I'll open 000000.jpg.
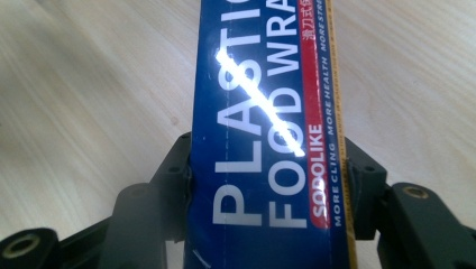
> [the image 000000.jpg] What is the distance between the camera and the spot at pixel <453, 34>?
0.160 metres
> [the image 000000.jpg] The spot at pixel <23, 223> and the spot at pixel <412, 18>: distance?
0.306 metres
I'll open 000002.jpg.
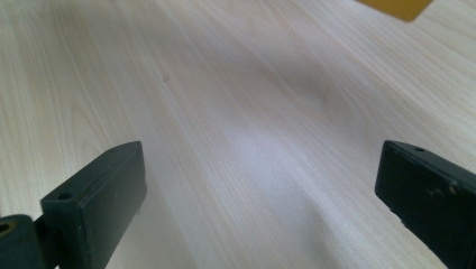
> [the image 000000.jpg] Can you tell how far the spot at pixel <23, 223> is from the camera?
0.171 metres
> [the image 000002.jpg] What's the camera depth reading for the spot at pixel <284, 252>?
0.144 metres
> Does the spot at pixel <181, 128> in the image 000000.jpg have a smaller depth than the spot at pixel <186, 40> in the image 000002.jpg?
yes
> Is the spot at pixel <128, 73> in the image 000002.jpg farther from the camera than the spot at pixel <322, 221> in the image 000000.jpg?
yes
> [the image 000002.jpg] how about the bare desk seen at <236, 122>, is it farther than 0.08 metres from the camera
yes
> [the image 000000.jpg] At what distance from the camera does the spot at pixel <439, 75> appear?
0.155 metres
